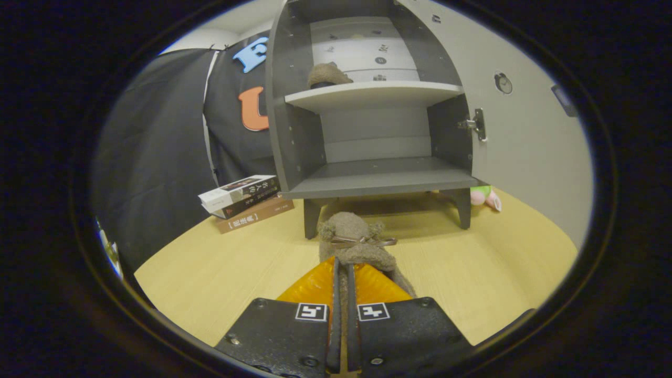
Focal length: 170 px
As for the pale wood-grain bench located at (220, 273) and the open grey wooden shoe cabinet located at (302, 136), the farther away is the open grey wooden shoe cabinet.
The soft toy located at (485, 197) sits 30.7 cm from the camera.
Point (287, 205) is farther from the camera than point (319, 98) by 19.1 cm.
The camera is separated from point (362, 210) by 42.4 cm.
